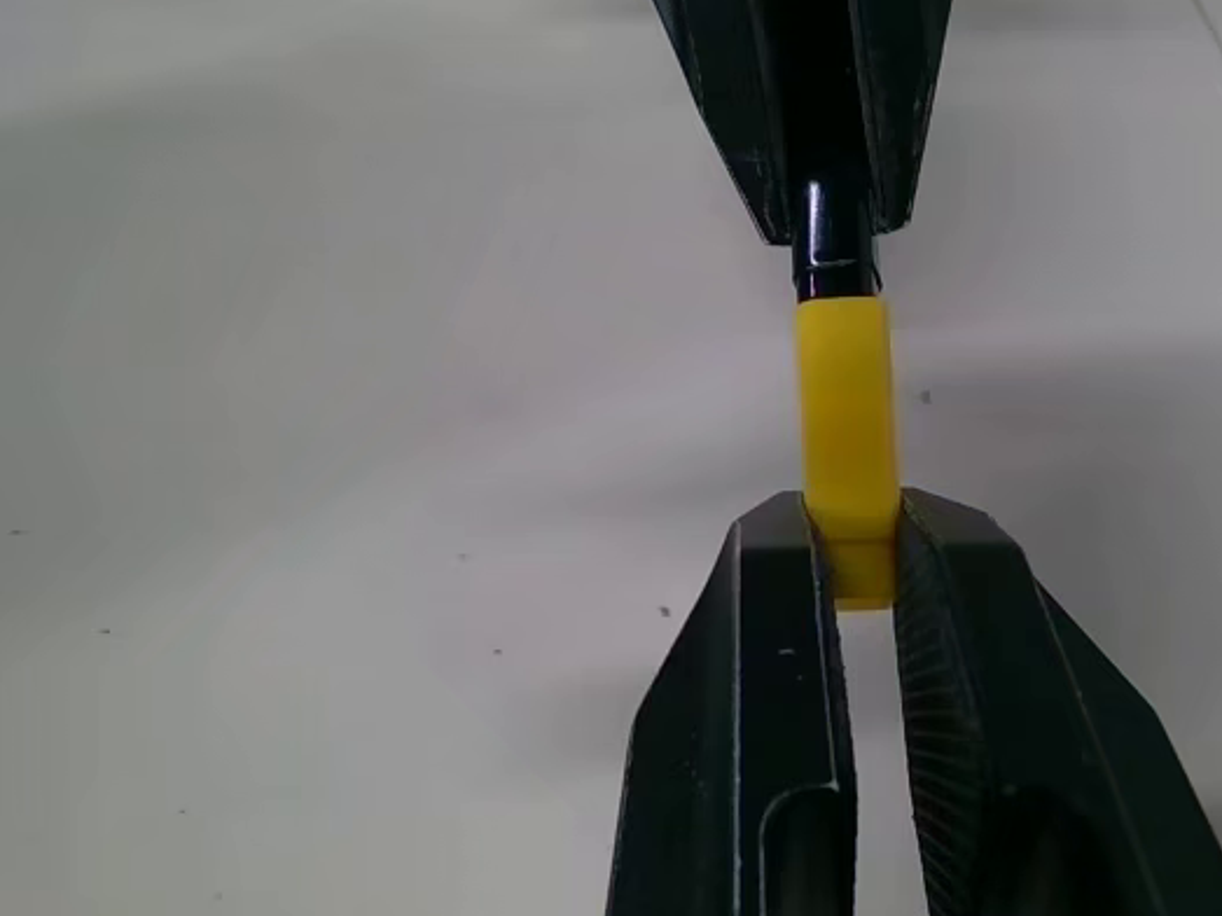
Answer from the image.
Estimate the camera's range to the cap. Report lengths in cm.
9

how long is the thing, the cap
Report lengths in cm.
3

